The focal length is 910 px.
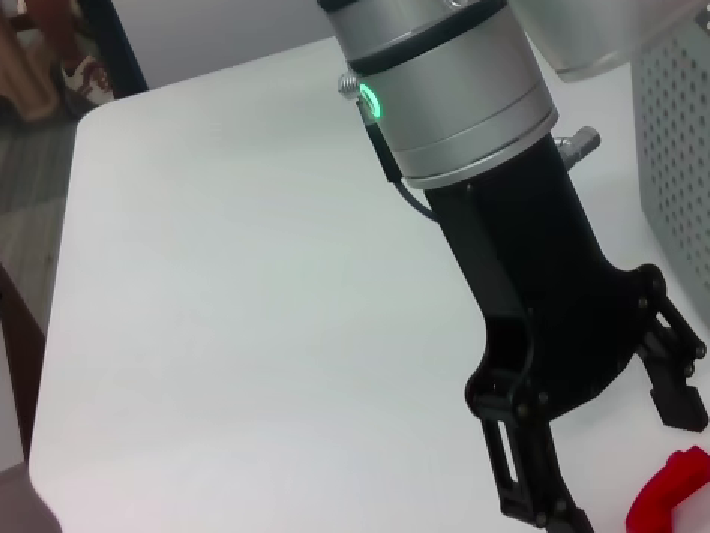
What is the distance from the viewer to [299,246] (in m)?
0.565

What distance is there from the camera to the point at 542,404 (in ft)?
0.942

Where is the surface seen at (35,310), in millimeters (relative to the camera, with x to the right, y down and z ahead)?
(-641, 87, 1844)

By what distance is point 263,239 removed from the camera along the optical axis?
0.579 m

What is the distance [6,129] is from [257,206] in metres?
2.062

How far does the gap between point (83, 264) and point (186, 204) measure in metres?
0.079

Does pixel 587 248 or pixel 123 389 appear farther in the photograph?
pixel 123 389

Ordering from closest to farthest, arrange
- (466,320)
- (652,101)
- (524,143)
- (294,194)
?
1. (524,143)
2. (652,101)
3. (466,320)
4. (294,194)

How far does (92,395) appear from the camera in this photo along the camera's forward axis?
0.509 meters

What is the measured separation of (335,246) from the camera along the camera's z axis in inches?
21.92

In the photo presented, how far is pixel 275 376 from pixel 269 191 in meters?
0.171

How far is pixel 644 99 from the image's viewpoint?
0.433 metres

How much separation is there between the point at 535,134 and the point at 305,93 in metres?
0.458

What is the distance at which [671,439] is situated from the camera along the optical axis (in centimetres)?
40.2

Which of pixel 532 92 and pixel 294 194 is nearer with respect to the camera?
pixel 532 92

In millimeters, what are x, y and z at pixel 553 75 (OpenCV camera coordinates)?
(140, -135, 641)

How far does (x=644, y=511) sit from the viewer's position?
0.370 m

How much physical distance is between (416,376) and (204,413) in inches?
4.45

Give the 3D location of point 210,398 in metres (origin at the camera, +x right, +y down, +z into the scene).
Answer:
(-0.076, 0.070, 0.486)

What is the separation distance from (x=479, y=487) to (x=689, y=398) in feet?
0.347

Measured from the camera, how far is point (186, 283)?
564 millimetres

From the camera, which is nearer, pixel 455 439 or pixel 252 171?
pixel 455 439

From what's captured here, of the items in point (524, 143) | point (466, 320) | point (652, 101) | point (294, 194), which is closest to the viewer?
point (524, 143)
